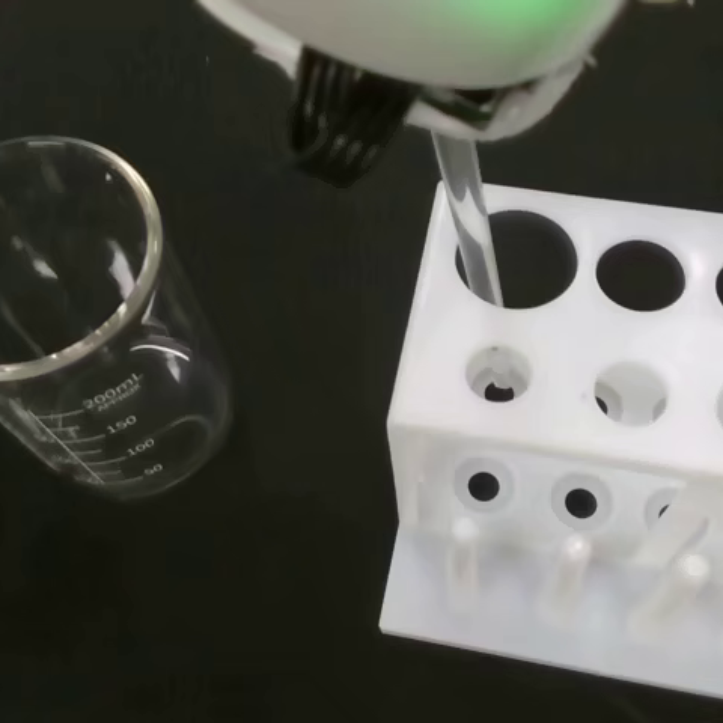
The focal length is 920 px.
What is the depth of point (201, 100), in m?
0.372
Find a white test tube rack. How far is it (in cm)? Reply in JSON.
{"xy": [648, 454], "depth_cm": 20.7}
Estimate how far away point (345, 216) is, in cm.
34.5
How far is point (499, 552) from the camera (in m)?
0.283
